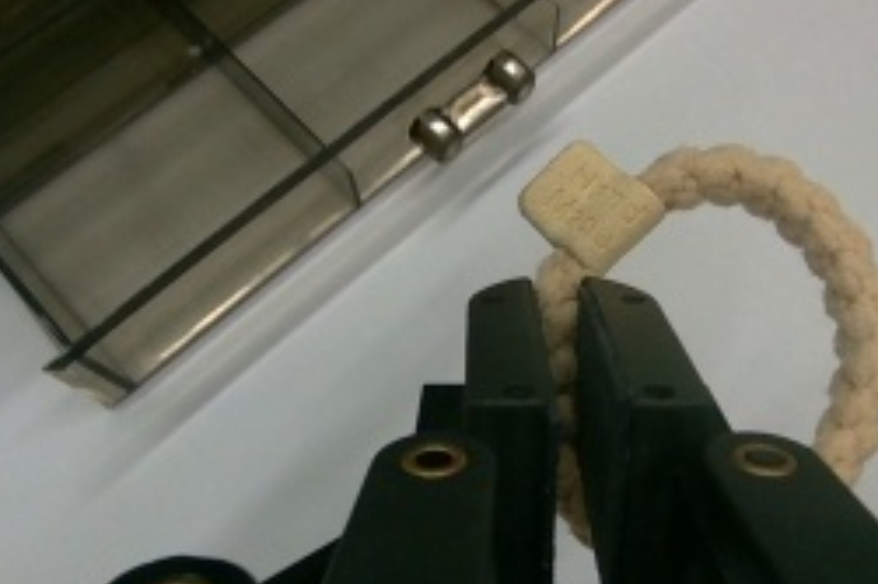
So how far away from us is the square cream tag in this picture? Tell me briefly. Looking through the camera, the square cream tag is about 98 mm away.
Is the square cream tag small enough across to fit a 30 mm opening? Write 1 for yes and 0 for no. 1
